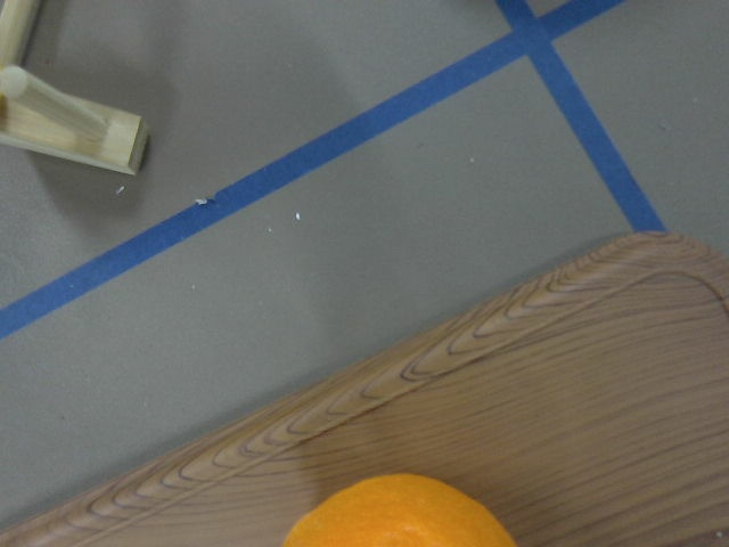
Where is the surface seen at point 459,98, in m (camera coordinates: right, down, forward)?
(0.035, -0.066, 0.196)

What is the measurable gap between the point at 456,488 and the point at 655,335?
8.2 centimetres

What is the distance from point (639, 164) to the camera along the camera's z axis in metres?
0.19

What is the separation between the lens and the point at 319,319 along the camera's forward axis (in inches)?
7.56

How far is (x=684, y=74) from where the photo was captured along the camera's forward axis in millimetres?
193

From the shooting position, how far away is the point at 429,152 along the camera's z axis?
0.640 ft

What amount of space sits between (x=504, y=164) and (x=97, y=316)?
16.0 centimetres

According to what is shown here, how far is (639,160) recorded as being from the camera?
19.2cm

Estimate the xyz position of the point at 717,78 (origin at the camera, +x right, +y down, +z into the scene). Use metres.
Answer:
(0.129, -0.073, 0.193)

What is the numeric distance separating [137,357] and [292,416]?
0.06 metres

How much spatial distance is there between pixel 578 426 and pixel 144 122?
0.606 ft

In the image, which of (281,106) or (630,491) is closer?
(630,491)

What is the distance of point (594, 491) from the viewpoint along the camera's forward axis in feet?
0.56

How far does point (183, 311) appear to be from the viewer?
0.19 m

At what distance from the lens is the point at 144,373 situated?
193 millimetres

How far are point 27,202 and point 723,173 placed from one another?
25.7 centimetres

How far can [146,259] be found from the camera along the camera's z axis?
0.644 ft

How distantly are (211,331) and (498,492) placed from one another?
0.372 feet

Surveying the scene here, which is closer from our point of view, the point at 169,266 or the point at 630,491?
the point at 630,491

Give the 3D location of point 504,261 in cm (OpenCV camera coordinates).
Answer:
(5.0, -0.5, 19.1)

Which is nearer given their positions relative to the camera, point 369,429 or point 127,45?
point 369,429
